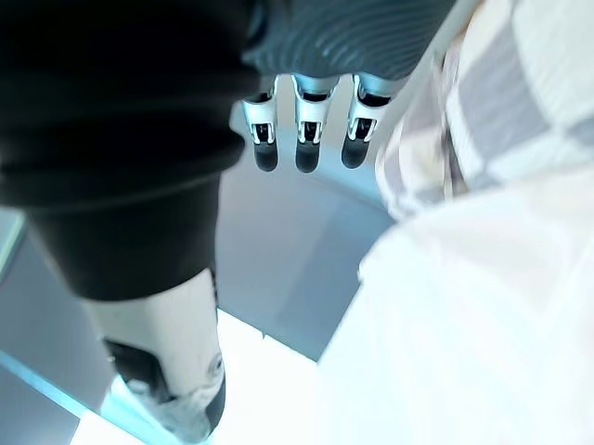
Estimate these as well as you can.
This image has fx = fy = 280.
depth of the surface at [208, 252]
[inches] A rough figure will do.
3 in
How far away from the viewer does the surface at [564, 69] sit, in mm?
144 mm
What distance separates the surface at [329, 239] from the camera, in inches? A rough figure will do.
50 in
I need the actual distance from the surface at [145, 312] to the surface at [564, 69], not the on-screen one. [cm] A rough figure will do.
22 cm
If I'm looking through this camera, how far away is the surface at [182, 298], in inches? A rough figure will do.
3 in
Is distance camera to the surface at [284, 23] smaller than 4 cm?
no
